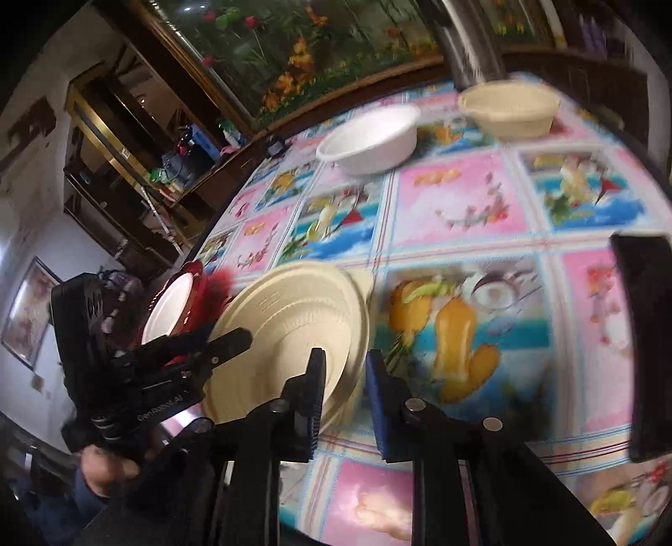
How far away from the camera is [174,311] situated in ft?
1.105

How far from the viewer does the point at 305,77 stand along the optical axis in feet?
3.382

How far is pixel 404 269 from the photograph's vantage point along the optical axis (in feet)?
0.690

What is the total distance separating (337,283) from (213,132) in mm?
1799

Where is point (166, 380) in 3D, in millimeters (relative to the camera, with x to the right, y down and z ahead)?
(-105, 54, 121)

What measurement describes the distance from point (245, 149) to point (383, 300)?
161.5 cm

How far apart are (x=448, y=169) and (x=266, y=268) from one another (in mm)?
251

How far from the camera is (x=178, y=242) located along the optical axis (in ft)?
6.767

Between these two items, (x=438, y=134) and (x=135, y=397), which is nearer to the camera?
(x=135, y=397)

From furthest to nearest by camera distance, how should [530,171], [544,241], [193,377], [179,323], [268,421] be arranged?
[179,323] > [530,171] > [544,241] > [193,377] > [268,421]

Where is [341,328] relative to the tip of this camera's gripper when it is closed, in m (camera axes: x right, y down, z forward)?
(-0.002, -0.010, 0.048)

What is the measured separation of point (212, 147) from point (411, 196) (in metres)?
1.760

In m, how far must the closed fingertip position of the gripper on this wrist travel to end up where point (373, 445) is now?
0.064

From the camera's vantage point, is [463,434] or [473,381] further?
[473,381]

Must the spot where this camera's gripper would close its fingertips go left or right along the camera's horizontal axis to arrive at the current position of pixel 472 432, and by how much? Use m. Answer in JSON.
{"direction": "right", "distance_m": 0.038}

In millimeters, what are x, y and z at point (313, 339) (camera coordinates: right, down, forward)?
(-22, 37, 187)

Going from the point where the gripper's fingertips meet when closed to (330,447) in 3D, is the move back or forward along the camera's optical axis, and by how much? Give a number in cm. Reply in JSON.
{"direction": "forward", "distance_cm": 2.0}

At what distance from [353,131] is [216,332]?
1.113 feet

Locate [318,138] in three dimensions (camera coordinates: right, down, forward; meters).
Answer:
(-0.061, -0.368, 0.551)

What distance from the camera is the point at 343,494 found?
0.410 feet

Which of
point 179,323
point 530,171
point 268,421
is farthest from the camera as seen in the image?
point 179,323

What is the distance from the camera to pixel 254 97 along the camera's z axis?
3.887 ft

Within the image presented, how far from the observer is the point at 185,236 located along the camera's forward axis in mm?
2203

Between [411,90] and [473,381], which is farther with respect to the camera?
[411,90]

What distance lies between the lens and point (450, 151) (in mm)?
273

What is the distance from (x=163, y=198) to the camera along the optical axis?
5.768 feet

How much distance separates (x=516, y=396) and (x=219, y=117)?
183.5cm
